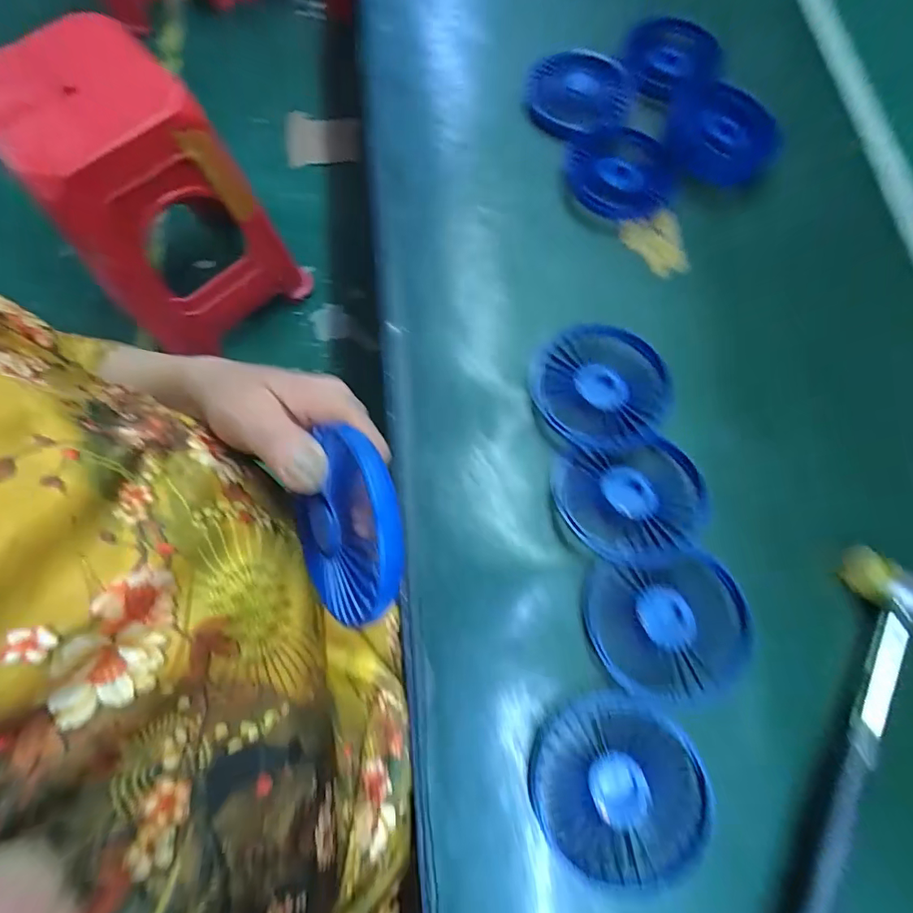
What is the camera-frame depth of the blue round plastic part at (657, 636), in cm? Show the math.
Edges: (584, 626), (753, 627)
True size across the view ≈ 9.7 cm
Size in the image = √((753 - 584)² + (627 - 626)²) = 169 px
Focal length ≈ 460 px
Depth = focal length × true size / size in the image = 460 × 9.7 / 169 = 26.4 cm
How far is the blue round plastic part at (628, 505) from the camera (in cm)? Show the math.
Edges: (550, 495), (707, 496)
True size across the view ≈ 9.6 cm
Size in the image = √((707 - 550)² + (496 - 495)²) = 157 px
Depth = focal length × true size / size in the image = 460 × 9.6 / 157 = 28.1 cm
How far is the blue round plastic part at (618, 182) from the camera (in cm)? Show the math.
Edges: (564, 175), (673, 176)
True size across the view ≈ 8.6 cm
Size in the image = √((673 - 564)² + (176 - 175)²) = 109 px
Depth = focal length × true size / size in the image = 460 × 8.6 / 109 = 36.3 cm
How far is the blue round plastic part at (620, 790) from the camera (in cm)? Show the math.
Edges: (620, 694), (620, 888)
True size across the view ≈ 10.2 cm
Size in the image = 888 - 694 = 194 px
Depth = focal length × true size / size in the image = 460 × 10.2 / 194 = 24.2 cm
